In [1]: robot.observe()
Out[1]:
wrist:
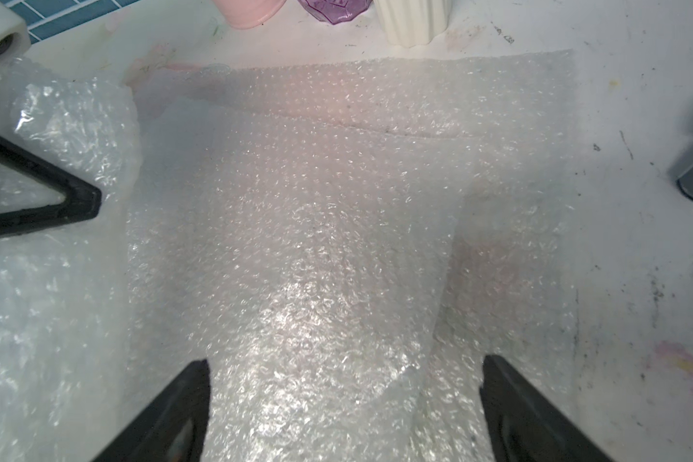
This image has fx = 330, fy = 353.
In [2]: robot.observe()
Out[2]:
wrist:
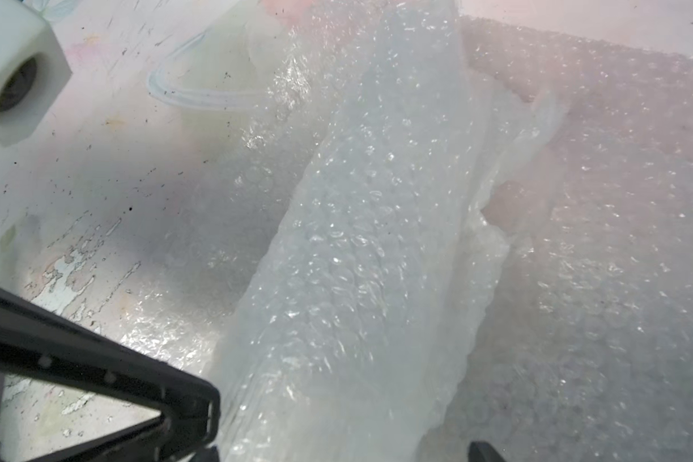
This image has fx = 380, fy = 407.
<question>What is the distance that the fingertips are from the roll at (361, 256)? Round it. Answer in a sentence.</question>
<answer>The distance separating the roll at (361, 256) from the fingertips is 7 cm.</answer>
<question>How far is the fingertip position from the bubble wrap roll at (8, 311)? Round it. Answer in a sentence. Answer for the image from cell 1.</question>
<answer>The Euclidean distance from the gripper fingertips to the bubble wrap roll at (8, 311) is 16 cm.</answer>
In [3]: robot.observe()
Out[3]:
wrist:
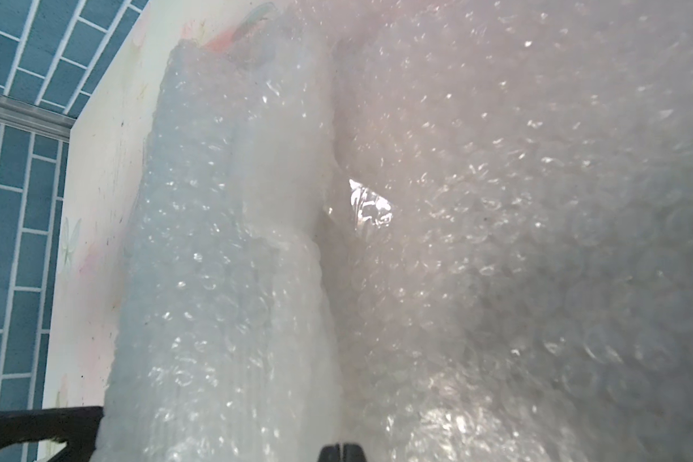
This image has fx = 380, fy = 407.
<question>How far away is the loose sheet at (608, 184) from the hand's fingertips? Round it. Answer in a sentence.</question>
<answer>The gap between the jaw tips and the loose sheet at (608, 184) is about 10 cm.</answer>
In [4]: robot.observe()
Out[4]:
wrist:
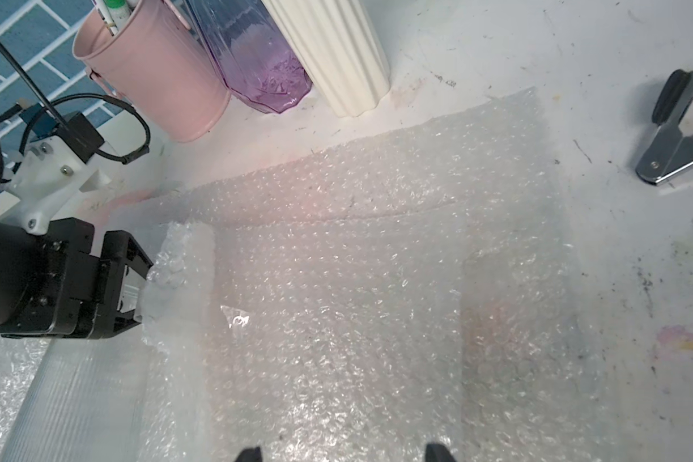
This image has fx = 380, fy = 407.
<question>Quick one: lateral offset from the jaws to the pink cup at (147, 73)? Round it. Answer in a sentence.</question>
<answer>Relative to the jaws, the side-to-side position of the pink cup at (147, 73) is 17 cm left.</answer>
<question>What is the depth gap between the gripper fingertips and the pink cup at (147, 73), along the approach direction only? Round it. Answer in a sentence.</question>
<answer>Looking down the gripper's axis, the fingertips are behind the pink cup at (147, 73) by 32 cm.</answer>
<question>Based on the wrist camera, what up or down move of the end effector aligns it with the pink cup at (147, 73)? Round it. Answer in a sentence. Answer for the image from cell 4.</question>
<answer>The TCP, moving up or down in the tool frame to center on the pink cup at (147, 73), needs to go 6 cm up.</answer>
